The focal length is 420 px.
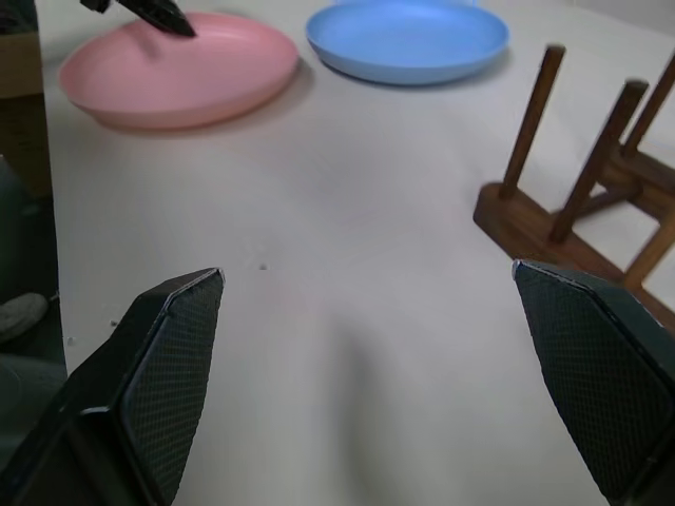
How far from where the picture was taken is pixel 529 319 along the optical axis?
0.313ft

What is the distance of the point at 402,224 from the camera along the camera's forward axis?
0.24 meters

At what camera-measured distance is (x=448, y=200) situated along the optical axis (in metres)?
0.25

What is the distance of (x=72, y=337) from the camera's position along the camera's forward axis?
0.19m

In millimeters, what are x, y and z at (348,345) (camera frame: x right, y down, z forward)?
(7, 41, 186)

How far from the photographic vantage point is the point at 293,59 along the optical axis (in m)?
0.37

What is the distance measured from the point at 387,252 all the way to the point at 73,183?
211 mm

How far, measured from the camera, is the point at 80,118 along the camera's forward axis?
1.074ft

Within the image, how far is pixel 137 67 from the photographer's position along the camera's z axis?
38.2 cm

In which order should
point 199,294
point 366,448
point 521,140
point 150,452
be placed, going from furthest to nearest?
point 521,140 > point 366,448 > point 199,294 > point 150,452

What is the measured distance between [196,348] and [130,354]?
0.02 meters

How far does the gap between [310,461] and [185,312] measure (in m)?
0.10

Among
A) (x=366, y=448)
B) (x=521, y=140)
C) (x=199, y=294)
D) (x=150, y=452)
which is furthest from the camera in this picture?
(x=521, y=140)

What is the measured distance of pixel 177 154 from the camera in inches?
11.44

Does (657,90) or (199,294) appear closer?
(199,294)

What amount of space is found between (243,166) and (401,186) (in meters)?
0.11

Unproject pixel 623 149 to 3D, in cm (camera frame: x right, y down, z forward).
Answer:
(18.0, -6.4, 25.4)

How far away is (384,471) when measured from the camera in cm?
14.8

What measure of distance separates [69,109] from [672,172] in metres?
0.43

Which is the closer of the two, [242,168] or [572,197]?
[572,197]

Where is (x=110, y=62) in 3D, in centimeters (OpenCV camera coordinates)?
(-20.6, -17.7, 38.2)

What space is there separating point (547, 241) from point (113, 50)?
1.342 feet

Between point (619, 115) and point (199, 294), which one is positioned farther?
point (619, 115)
